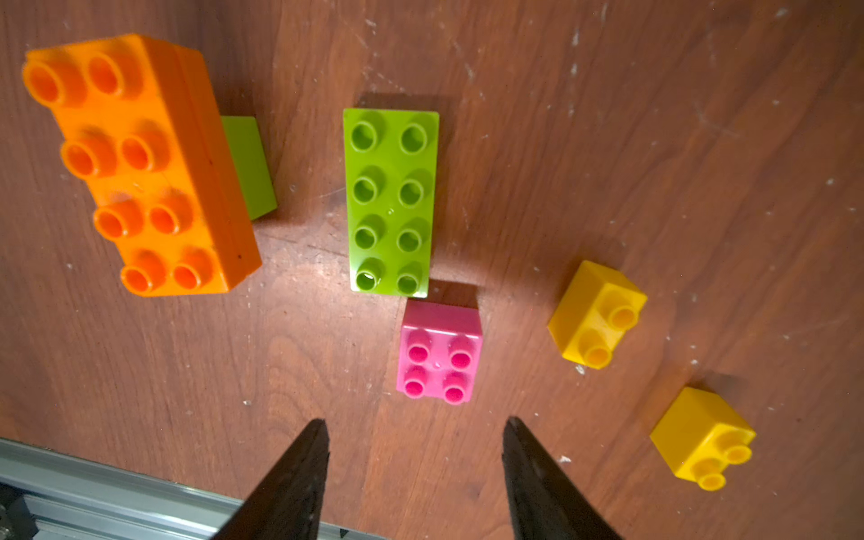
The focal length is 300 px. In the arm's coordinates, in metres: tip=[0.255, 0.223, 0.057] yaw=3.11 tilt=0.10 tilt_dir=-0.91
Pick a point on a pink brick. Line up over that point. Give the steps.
Pink brick: pixel (439, 353)
Where the gripper would land: (425, 377)
Offset right in the picture ≈ 0.006 m
Offset up in the picture ≈ 0.009 m
Picture right, in the arm's axes = (cos(yaw), sin(yaw)) = (cos(3.11), sin(3.11)) = (-1.000, 0.032)
Picture up, in the arm's axes = (-sin(yaw), cos(yaw)) = (-0.032, -1.000)
Move = offset right · picture right + offset up · picture up = 0.006 · (-1.000, 0.032) + 0.009 · (-0.032, -1.000) = (-0.006, -0.009) m
New position = tip + move = (0.255, 0.223) + (-0.006, -0.009) = (0.249, 0.214) m
Length of the move = √((-0.006)² + (-0.009)²) = 0.011 m
Lined up already (within 0.02 m)? 0.011 < 0.02, so yes
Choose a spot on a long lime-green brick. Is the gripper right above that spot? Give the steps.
Long lime-green brick: pixel (391, 201)
Where the gripper would land: (425, 377)
Offset right in the picture ≈ -0.013 m
Offset up in the picture ≈ 0.062 m
Picture right, in the arm's axes = (cos(yaw), sin(yaw)) = (cos(3.11), sin(3.11)) = (-1.000, 0.032)
Picture up, in the arm's axes = (-sin(yaw), cos(yaw)) = (-0.032, -1.000)
Move = offset right · picture right + offset up · picture up = -0.013 · (-1.000, 0.032) + 0.062 · (-0.032, -1.000) = (0.011, -0.062) m
New position = tip + move = (0.255, 0.223) + (0.011, -0.062) = (0.266, 0.161) m
Length of the move = √(0.011² + (-0.062)²) = 0.063 m
Lined up (within 0.02 m)? 0.063 ≥ 0.02, so no
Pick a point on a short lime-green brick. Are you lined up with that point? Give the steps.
Short lime-green brick: pixel (247, 163)
Where the gripper would land: (425, 377)
Offset right in the picture ≈ -0.063 m
Offset up in the picture ≈ 0.073 m
Picture right, in the arm's axes = (cos(yaw), sin(yaw)) = (cos(3.11), sin(3.11)) = (-1.000, 0.032)
Picture up, in the arm's axes = (-sin(yaw), cos(yaw)) = (-0.032, -1.000)
Move = offset right · picture right + offset up · picture up = -0.063 · (-1.000, 0.032) + 0.073 · (-0.032, -1.000) = (0.061, -0.075) m
New position = tip + move = (0.255, 0.223) + (0.061, -0.075) = (0.316, 0.148) m
Length of the move = √(0.061² + (-0.075)²) = 0.097 m
Lined up (within 0.02 m)? 0.097 ≥ 0.02, so no
